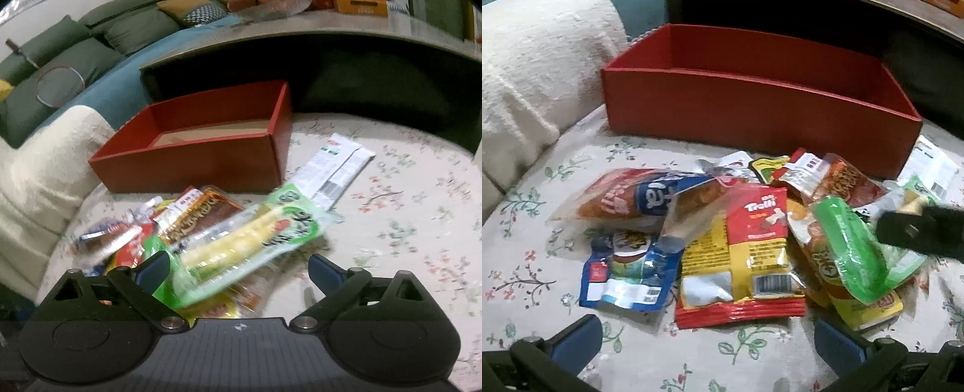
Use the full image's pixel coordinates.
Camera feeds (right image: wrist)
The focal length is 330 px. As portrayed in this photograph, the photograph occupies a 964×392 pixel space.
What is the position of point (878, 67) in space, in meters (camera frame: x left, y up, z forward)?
(-0.192, 0.165, 0.349)

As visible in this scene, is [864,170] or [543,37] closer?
[543,37]

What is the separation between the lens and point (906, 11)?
307mm

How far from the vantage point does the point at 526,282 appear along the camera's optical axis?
0.196 metres

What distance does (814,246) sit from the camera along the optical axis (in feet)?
0.643

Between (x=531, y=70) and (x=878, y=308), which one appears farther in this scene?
(x=531, y=70)

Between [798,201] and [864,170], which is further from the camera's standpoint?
[864,170]

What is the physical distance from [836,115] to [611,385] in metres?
0.257

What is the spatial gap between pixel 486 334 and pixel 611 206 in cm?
13.2

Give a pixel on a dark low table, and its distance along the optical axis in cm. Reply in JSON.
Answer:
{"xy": [859, 4], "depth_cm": 32.0}

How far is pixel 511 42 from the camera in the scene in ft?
0.667

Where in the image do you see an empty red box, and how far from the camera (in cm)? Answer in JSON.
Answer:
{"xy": [750, 101], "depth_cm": 26.3}

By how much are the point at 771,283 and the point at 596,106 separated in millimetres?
264

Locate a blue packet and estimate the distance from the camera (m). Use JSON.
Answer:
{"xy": [628, 276], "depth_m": 0.192}

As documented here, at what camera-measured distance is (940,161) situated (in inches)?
12.40

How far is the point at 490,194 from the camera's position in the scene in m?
0.220

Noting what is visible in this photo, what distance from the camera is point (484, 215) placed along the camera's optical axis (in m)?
0.222

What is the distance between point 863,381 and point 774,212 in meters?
0.146

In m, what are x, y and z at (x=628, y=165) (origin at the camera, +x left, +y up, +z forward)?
(0.083, 0.029, 0.279)

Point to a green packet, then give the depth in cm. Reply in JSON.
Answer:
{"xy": [859, 245], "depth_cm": 17.4}

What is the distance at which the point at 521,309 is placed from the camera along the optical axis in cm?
18.2
